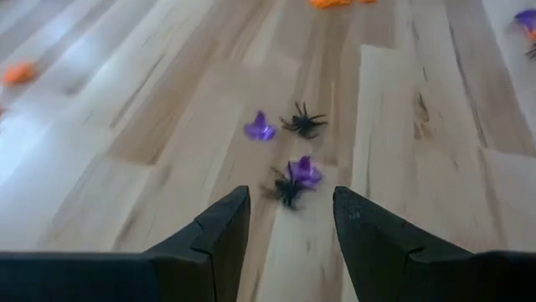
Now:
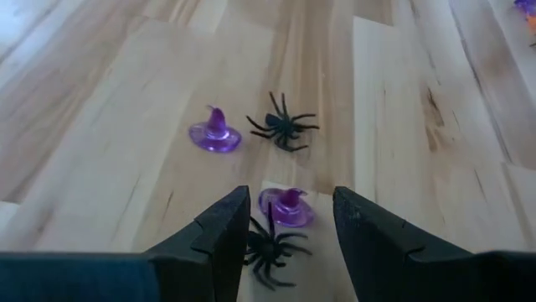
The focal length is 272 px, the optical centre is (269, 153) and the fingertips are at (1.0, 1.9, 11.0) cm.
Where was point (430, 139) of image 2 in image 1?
[416, 131]
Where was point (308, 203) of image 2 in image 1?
[319, 170]
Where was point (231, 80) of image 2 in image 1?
[270, 94]
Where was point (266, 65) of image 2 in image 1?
[294, 83]
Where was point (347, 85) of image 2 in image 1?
[353, 94]
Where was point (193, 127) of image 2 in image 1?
[245, 125]
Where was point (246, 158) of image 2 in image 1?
[279, 143]
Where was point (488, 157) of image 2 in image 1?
[466, 143]
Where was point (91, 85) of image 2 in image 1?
[185, 103]
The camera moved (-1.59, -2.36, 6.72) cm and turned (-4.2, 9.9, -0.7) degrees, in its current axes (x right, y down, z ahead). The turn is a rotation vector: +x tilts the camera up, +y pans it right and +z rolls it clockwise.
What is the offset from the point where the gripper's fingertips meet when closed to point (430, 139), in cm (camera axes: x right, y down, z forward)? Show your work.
In image 1: (416, 131)
Lens distortion: small
Without the rotation = (416, 131) rotated by (4.2, -9.9, 0.7) degrees = (361, 114)
Shift in x = 361 - 430 = -69 px
Pixels from centre = 361 - 269 = 92 px
Depth = (focal length * move right - pixels from centre * move ahead) / shift = (272 * (-1.59) - 92 * 6.72) / (-69) = (-432.48 - 618.24) / (-69) = -1050.72 / (-69) = 15.2 cm
Right of the camera = (x - centre x) * depth / focal length = (430 - 269) * 15.2 / 272 = 9.0 cm
Down from the camera = (y - centre y) * depth / focal length = (139 - 153) * 15.2 / 272 = -0.8 cm
From the fingertips = (right, down, depth) - fingertips = (9.0, -0.8, 15.2) - (1.0, 1.9, 11.0) = (8.0, -2.7, 4.2) cm
Between the fingers? no
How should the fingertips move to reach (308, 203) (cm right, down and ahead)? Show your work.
In image 1: (319, 170)
Lens distortion: small
Without the rotation = (319, 170) rotated by (4.2, -9.9, 0.7) degrees = (271, 150)
Shift in y = 150 - 203 = -53 px
Pixels from centre = 150 - 153 = -3 px
Depth = (focal length * move down - pixels from centre * move ahead) / shift = (272 * (-2.36) - (-3) * 6.72) / (-53) = (-641.92 - (-20.16)) / (-53) = -621.76 / (-53) = 11.7 cm
Right of the camera = (x - centre x) * depth / focal length = (308 - 269) * 11.7 / 272 = 1.7 cm
Down from the camera = (y - centre y) * depth / focal length = (203 - 153) * 11.7 / 272 = 2.2 cm
From the fingertips = (right, down, depth) - fingertips = (1.7, 2.2, 11.7) - (1.0, 1.9, 11.0) = (0.7, 0.3, 0.7) cm
Between the fingers? maybe
